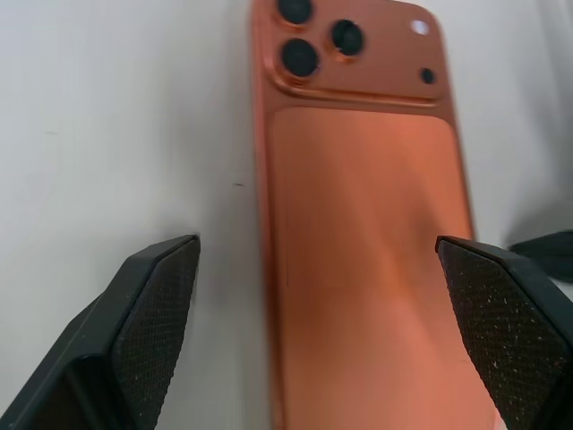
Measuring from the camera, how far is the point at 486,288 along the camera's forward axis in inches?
3.01

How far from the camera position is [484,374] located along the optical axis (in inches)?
3.02

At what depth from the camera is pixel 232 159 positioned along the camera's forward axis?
0.352 ft

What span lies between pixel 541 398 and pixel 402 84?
95mm

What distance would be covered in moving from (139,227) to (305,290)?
49 millimetres

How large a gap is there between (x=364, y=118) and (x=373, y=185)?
22 mm

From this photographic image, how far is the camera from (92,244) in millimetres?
93

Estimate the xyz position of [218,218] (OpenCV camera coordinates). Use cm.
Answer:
(-2.0, 0.0, 10.3)

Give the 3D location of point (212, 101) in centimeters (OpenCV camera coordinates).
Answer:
(-2.3, -3.5, 10.9)

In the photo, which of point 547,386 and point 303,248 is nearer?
point 547,386

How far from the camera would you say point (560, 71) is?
0.563 ft

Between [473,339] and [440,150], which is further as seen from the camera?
[440,150]

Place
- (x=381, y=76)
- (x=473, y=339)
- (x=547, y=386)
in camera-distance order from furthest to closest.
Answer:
(x=381, y=76), (x=473, y=339), (x=547, y=386)

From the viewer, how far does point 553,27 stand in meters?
0.175

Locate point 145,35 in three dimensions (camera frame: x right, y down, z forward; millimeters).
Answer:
(-42, -55, 105)

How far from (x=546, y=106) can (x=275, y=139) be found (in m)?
0.145

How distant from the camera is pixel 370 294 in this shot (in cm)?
10.0

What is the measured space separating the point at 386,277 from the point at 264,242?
0.037 metres

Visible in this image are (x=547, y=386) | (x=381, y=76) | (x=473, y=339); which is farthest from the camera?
(x=381, y=76)

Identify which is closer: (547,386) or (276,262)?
(547,386)

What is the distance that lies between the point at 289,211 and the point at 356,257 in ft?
0.078

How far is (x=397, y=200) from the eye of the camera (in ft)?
0.364

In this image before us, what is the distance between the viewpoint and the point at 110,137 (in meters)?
0.098
